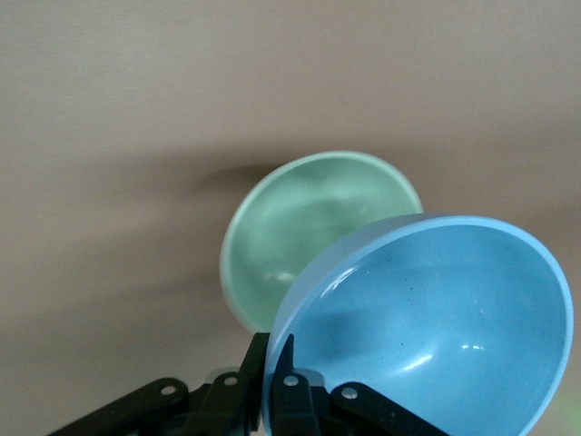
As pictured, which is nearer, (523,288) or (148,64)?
(523,288)

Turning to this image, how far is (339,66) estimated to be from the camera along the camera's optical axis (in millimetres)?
244

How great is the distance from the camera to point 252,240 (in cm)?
25.5

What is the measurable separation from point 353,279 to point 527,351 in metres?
0.082

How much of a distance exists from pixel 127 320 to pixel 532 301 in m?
0.255

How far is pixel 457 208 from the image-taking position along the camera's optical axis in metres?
0.310

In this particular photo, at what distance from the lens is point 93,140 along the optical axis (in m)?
0.218

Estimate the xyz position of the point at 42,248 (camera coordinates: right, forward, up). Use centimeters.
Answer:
(-16.5, 23.0, -1.7)

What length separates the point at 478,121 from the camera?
0.288 metres

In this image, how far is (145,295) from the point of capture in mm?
259

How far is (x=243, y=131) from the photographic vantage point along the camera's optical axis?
24.1cm

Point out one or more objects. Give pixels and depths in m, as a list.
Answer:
- green bowl (309, 228): 0.270 m

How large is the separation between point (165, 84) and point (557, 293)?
232 mm

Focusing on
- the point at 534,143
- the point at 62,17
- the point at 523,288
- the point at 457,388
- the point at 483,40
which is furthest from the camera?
the point at 534,143

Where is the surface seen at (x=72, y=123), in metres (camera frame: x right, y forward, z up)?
(-0.134, 0.212, 0.060)

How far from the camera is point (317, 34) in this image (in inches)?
9.19

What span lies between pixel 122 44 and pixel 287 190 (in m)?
0.136

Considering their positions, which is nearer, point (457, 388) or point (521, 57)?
point (457, 388)
